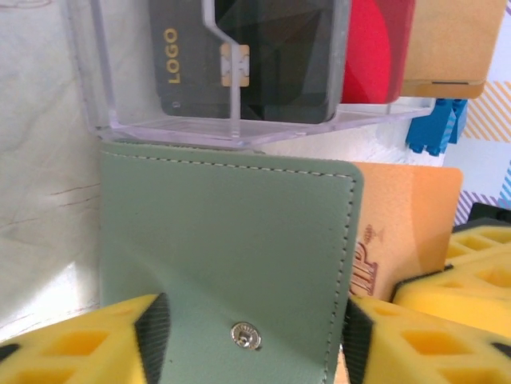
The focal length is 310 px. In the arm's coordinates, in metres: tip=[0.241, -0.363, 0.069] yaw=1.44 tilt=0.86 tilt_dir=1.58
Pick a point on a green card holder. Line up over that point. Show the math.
Green card holder: pixel (231, 232)
Where the gripper would land: (253, 311)
Error right in the image ≈ -0.006 m
Error up in the image ≈ 0.027 m
Image right, in the arm's axes = (cos(yaw), sin(yaw)) = (cos(1.44), sin(1.44)) = (0.130, 0.991)
Image up, in the arm's axes = (-sin(yaw), cos(yaw)) = (-0.991, 0.130)
Move = error right × image right + error up × image up = -0.006 × (0.130, 0.991) + 0.027 × (-0.991, 0.130) = (-0.028, -0.002) m
New position = tip + move = (0.241, -0.363) + (-0.028, -0.002) = (0.213, -0.365) m
Distance to move = √((-0.028)² + (-0.002)²) = 0.028 m
Lined up before the move (within 0.02 m)? 0.028 ≥ 0.02, so no
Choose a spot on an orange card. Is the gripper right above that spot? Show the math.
Orange card: pixel (407, 224)
Where the gripper would land: (253, 311)
Error right in the image ≈ 0.034 m
Error up in the image ≈ 0.025 m
Image right, in the arm's axes = (cos(yaw), sin(yaw)) = (cos(1.44), sin(1.44)) = (0.130, 0.991)
Image up, in the arm's axes = (-sin(yaw), cos(yaw)) = (-0.991, 0.130)
Move = error right × image right + error up × image up = 0.034 × (0.130, 0.991) + 0.025 × (-0.991, 0.130) = (-0.020, 0.037) m
New position = tip + move = (0.241, -0.363) + (-0.020, 0.037) = (0.221, -0.326) m
Distance to move = √((-0.020)² + 0.037²) = 0.042 m
Lined up (within 0.02 m)? 0.042 ≥ 0.02, so no
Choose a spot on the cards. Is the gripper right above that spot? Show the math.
Cards: pixel (192, 64)
Where the gripper would land: (253, 311)
Error right in the image ≈ 0.007 m, after correcting for the viewing angle (in raw pixels, the point is left of the landing spot)
Error up in the image ≈ 0.069 m
Image right, in the arm's axes = (cos(yaw), sin(yaw)) = (cos(1.44), sin(1.44)) = (0.130, 0.991)
Image up, in the arm's axes = (-sin(yaw), cos(yaw)) = (-0.991, 0.130)
Move = error right × image right + error up × image up = 0.007 × (0.130, 0.991) + 0.069 × (-0.991, 0.130) = (-0.067, 0.016) m
New position = tip + move = (0.241, -0.363) + (-0.067, 0.016) = (0.174, -0.347) m
Distance to move = √((-0.067)² + 0.016²) = 0.069 m
Lined up (within 0.02 m)? 0.069 ≥ 0.02, so no
